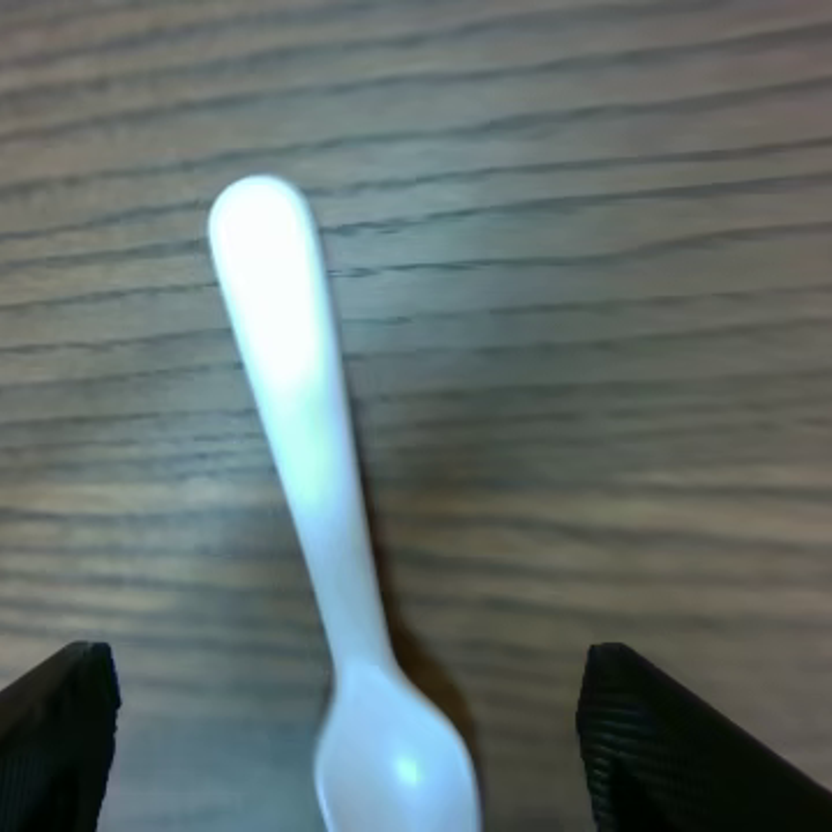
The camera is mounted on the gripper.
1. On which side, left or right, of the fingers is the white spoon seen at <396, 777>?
Right
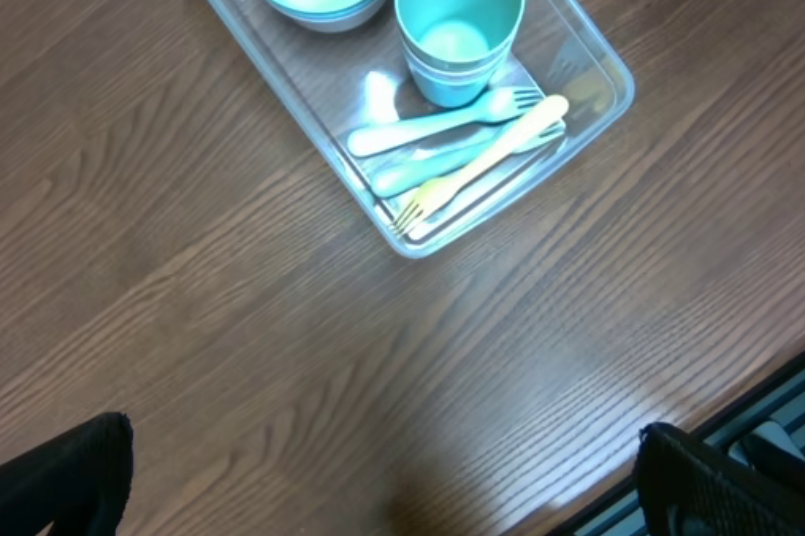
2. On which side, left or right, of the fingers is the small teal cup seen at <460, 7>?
Right
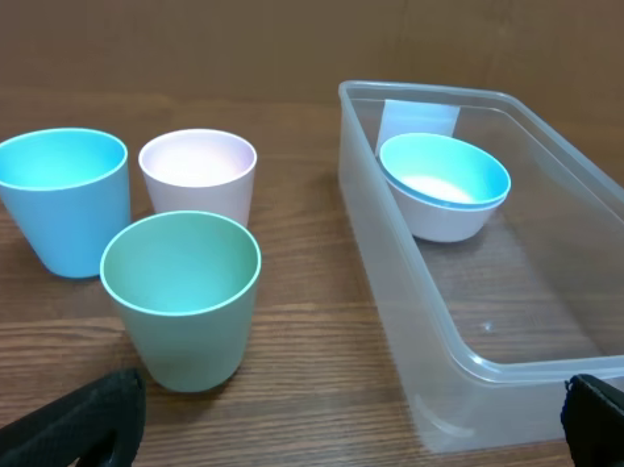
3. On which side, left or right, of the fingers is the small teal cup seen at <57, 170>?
Left
